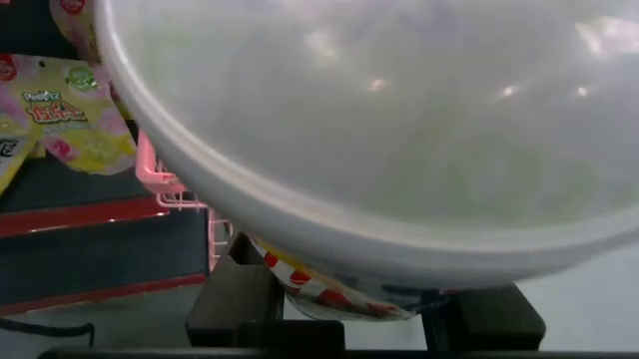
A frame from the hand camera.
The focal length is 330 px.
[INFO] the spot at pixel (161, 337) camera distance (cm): 92
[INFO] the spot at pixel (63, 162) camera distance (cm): 54
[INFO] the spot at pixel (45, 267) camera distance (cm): 86
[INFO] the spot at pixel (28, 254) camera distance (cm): 86
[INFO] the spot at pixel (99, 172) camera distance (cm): 57
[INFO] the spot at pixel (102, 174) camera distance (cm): 57
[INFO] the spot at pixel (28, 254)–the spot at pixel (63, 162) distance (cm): 52
